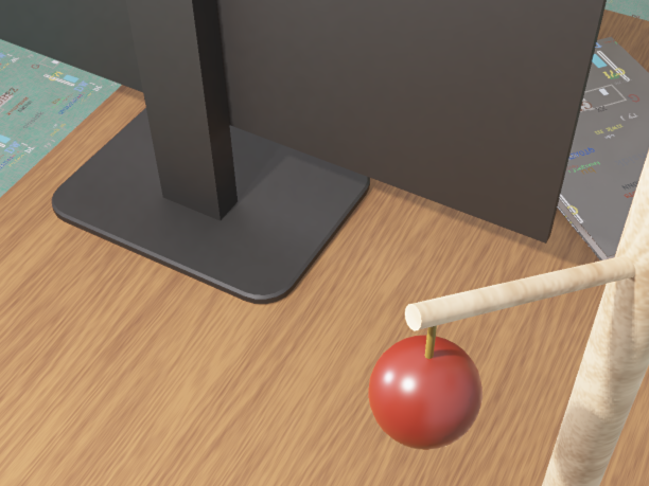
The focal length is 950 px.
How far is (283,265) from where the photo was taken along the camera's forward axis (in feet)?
2.361

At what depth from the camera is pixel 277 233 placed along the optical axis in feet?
2.436

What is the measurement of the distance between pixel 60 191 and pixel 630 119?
1.606ft

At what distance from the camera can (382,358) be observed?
1.077 feet

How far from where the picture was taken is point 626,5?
235.7cm

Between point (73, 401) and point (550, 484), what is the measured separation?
337mm

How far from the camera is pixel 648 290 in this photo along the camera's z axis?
34.5 cm

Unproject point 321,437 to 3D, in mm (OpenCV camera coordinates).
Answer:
(-2, 129, 627)

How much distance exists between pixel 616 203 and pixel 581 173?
4.3 centimetres

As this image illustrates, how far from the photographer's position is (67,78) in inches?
85.22

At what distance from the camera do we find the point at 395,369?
0.319 metres

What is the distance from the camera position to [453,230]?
0.757m

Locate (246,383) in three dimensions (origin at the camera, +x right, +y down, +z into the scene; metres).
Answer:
(-0.054, 0.097, 0.658)

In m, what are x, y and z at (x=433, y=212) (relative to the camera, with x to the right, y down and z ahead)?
(0.088, -0.025, 0.771)

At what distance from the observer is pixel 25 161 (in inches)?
77.79

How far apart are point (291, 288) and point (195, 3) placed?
8.55 inches
